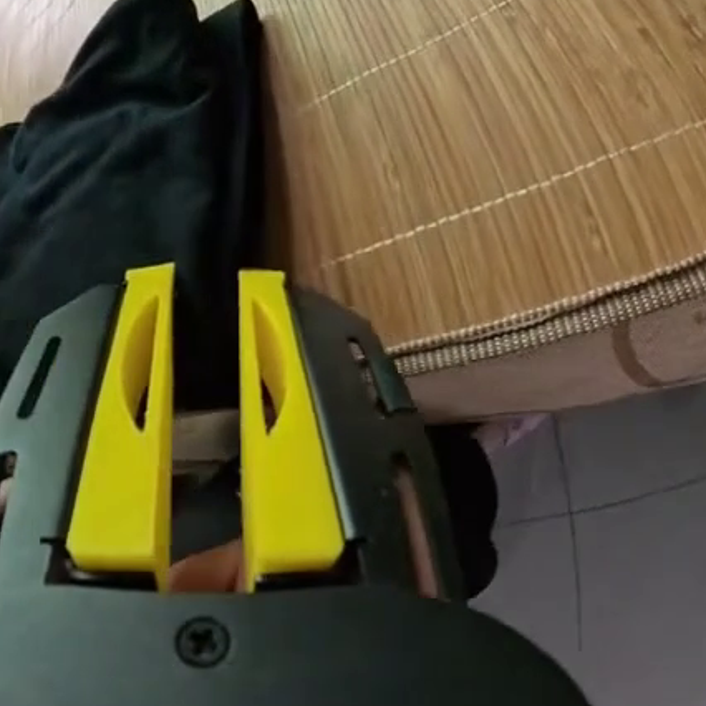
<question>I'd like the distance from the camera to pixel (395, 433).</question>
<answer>8.4 centimetres.</answer>
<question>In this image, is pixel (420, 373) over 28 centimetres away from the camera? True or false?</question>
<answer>False.</answer>
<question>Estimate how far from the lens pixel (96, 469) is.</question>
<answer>6.5 centimetres.</answer>
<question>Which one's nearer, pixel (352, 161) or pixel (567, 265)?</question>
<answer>Pixel (567, 265).</answer>
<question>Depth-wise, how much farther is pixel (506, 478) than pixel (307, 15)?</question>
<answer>52.4 centimetres.</answer>
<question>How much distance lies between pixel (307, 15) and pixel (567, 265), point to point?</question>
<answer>15.9 centimetres.</answer>
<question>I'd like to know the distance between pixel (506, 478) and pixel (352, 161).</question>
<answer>64.1 centimetres.</answer>
